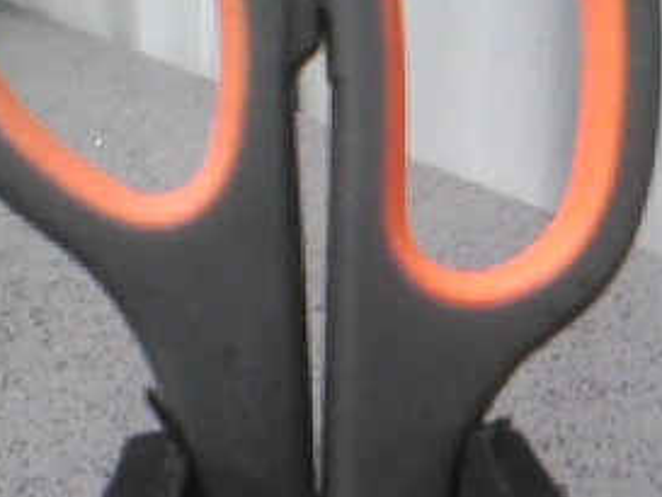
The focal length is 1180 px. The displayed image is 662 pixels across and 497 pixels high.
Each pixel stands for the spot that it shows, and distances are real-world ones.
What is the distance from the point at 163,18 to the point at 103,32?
71 millimetres

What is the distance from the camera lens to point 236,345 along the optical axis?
4.65 inches

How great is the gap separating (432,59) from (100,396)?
9.29 inches

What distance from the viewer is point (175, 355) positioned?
0.117 meters

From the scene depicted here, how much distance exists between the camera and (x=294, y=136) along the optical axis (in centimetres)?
12.1

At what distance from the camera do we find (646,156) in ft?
0.430

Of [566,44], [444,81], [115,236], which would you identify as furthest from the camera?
[444,81]

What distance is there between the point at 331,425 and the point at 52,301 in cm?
32.2

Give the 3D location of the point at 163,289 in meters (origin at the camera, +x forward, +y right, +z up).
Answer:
(0.117, -0.017, -0.004)

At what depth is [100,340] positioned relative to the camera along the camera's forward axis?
1.315ft

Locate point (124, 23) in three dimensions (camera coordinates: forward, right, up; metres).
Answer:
(0.727, -0.127, 0.139)

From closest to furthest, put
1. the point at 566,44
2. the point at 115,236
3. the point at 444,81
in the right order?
1. the point at 115,236
2. the point at 566,44
3. the point at 444,81

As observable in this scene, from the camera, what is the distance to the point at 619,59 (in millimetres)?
129

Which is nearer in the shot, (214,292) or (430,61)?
(214,292)

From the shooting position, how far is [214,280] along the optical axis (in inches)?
4.67

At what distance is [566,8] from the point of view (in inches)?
18.70

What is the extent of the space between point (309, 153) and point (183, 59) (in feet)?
0.595

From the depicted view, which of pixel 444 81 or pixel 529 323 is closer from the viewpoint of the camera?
pixel 529 323

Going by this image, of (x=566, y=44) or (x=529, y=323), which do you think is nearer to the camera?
(x=529, y=323)

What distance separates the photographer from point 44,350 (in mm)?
395

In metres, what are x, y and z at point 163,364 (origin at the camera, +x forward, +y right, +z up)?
(0.117, -0.016, -0.011)

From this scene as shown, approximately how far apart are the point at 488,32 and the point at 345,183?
0.393 meters
